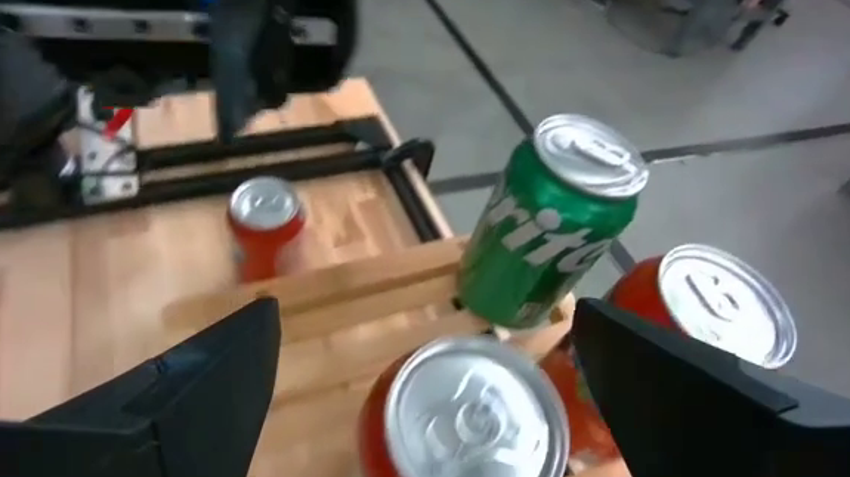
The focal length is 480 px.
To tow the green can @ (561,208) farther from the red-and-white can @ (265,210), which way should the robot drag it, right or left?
Right.
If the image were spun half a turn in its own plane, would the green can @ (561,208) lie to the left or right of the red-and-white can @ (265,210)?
Left.
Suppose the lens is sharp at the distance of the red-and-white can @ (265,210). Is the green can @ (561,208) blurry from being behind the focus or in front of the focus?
In front of the focus.
